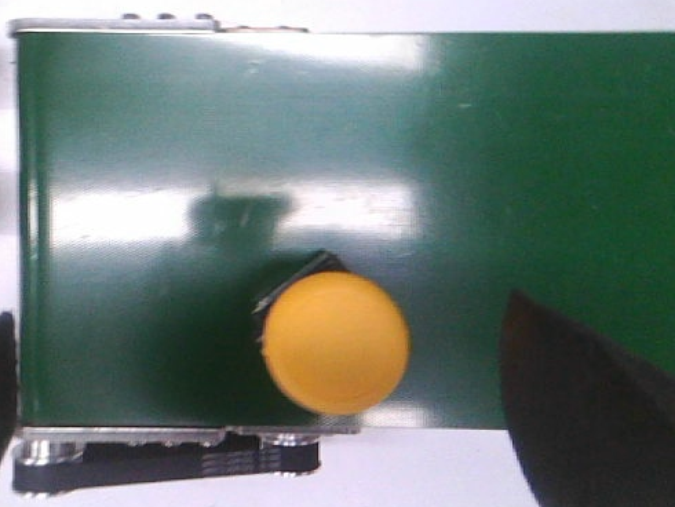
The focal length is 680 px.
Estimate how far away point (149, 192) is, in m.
0.252
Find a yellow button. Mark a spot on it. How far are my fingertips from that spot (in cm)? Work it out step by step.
Where the fingertips would meet: pixel (257, 392), depth: about 11.6 cm
Yellow button: pixel (336, 334), depth: about 16.8 cm
Ahead = object depth - fingertip depth = 16.8 - 11.6 = 5.2 cm
Right of the fingertips: about 1.9 cm
Down from the fingertips: about 0.0 cm
Straight-line distance = sqrt(ahead^2 + right^2 + down^2) = sqrt(5.2^2 + 1.9^2 + 0.0^2) = 5.5 cm
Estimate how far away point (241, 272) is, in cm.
25.1
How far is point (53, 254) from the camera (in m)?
0.252
